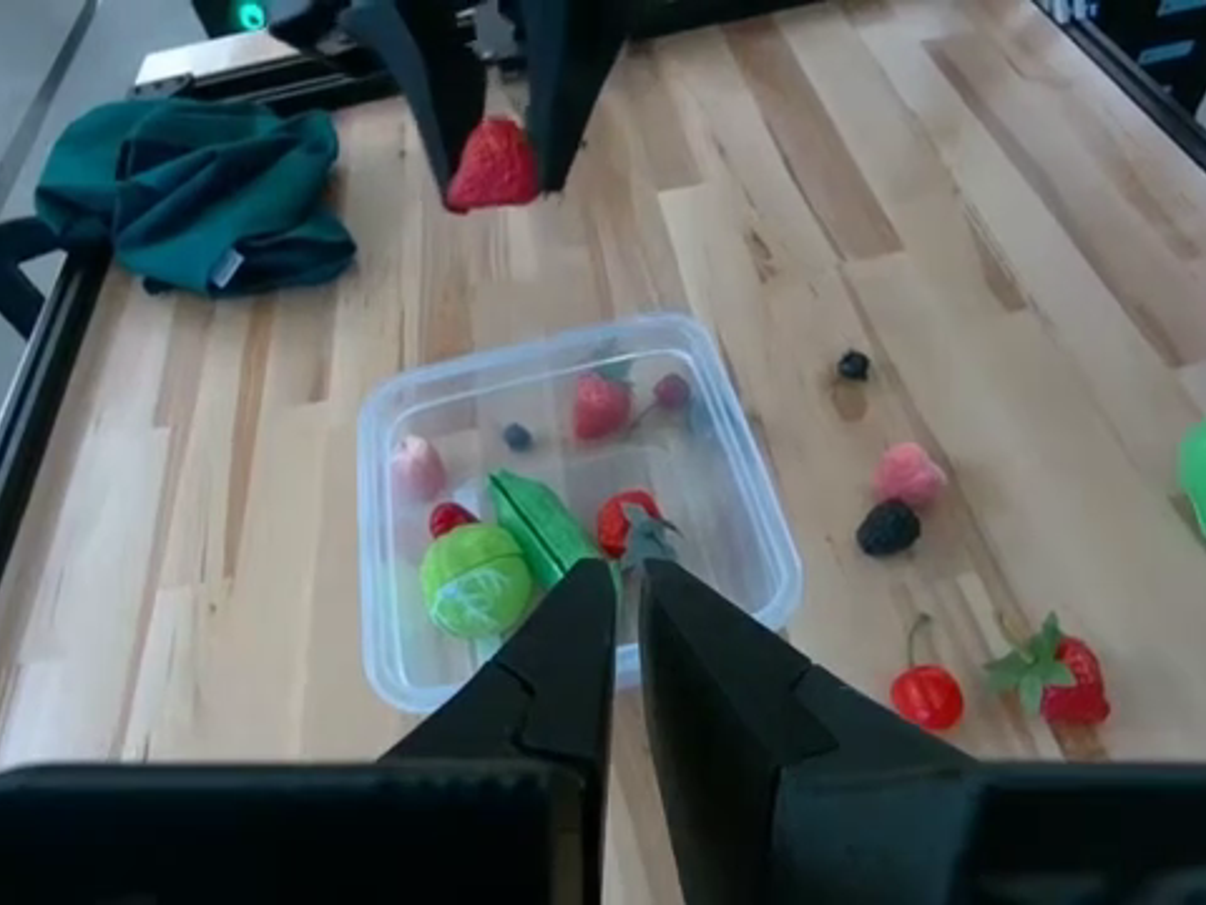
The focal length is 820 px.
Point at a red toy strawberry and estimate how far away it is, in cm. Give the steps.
Position in the image: (1051, 674)
Endpoints: (1026, 708), (1094, 653)
Size in the image = √((1094 − 1026)² + (708 − 653)²) = 87 px
True size ≈ 3.4 cm
Distance from the camera = focal length × true size / size in the image = 820 × 3.4 / 87 = 32.0 cm
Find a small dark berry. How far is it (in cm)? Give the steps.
Position in the image: (890, 529)
Endpoints: (866, 552), (910, 507)
Size in the image = √((910 − 866)² + (552 − 507)²) = 63 px
True size ≈ 2.8 cm
Distance from the camera = focal length × true size / size in the image = 820 × 2.8 / 63 = 36.4 cm
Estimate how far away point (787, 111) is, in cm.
60.3
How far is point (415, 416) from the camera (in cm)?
46.5
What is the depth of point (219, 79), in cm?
76.0
